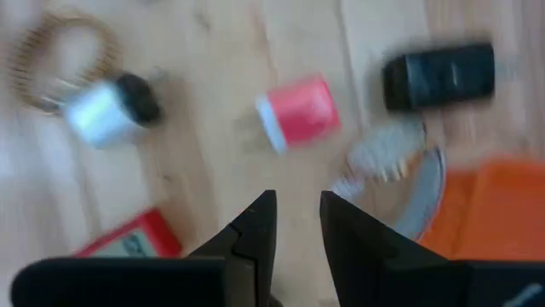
Query: In the camera image, with column numbers increasing leftward, does the black rectangular block at [438, 77] have a larger or smaller column number than the gripper?
Result: smaller
Query: The black rectangular block at [438, 77] never gets reached by a sideways scan starting at the image centre if the scan goes which way, right or left?
Result: left
